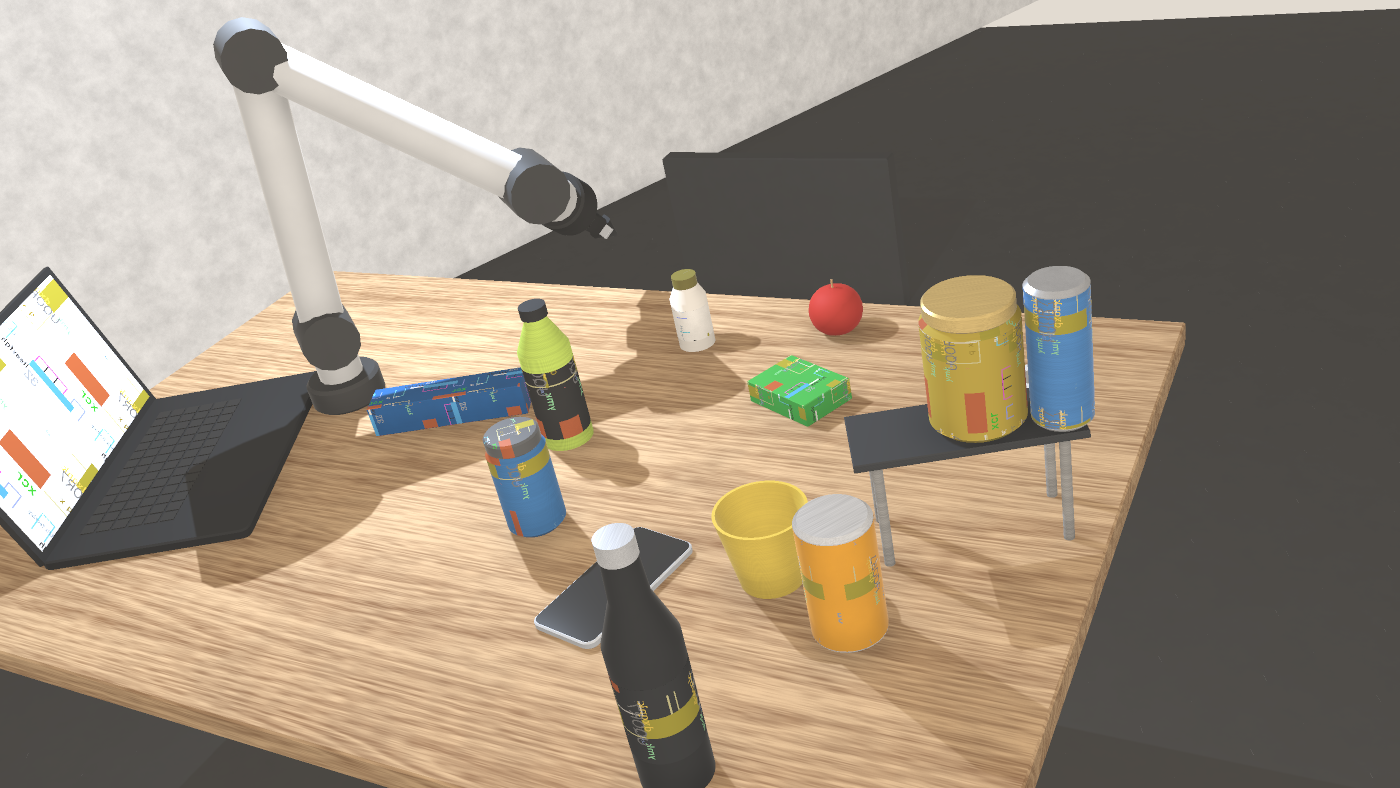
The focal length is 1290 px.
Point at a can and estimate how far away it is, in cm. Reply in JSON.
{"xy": [1059, 347], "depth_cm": 104.0}
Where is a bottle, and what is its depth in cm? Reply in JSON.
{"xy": [552, 379], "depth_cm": 138.5}
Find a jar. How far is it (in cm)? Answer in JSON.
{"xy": [973, 358], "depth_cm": 104.6}
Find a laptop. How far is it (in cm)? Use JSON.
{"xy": [125, 443], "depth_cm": 161.8}
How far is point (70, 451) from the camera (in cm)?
151.8
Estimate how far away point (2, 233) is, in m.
3.379
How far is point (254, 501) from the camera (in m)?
1.439
